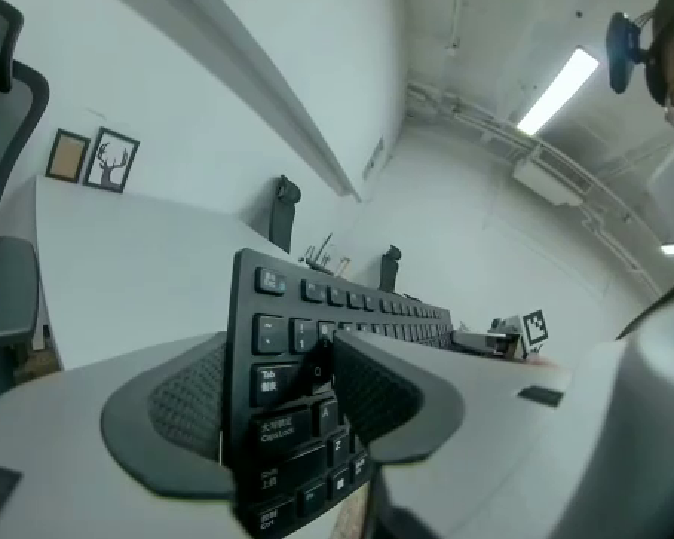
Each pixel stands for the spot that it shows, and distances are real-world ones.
The estimated distance from the point at [159, 189] to the point at [382, 113] is 7.2 feet.
The real-world distance between the point at [379, 262] and the point at [236, 376] is approximately 10.9 feet.
From where the picture was taken, the point at [348, 192] is about 8.0 feet away.
Looking through the camera, the point at [382, 113] is about 6.5 feet away.
Going straight from the point at [355, 190] to the point at [348, 192] covers 0.3 feet.
